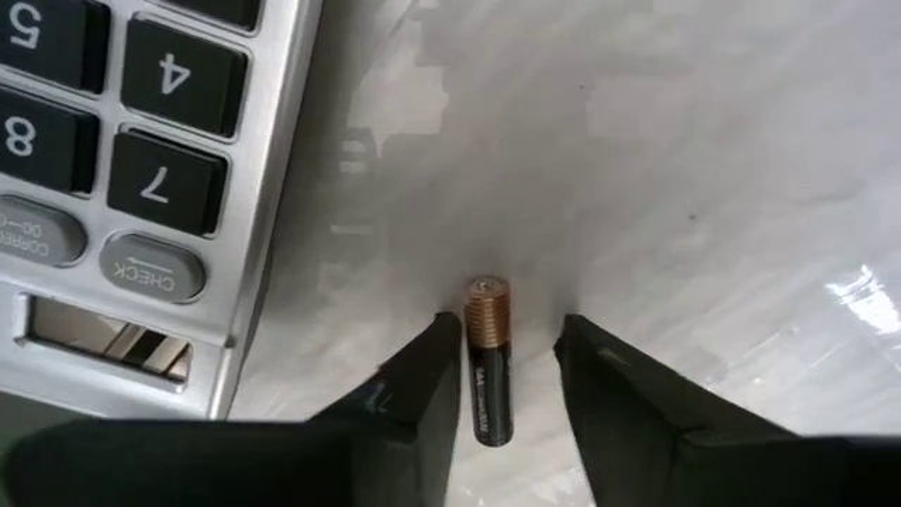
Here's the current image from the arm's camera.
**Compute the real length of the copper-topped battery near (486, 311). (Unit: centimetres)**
1.5 cm

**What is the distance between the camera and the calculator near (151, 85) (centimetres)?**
7.1 cm

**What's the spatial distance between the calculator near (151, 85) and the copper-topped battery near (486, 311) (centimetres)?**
7.2 cm

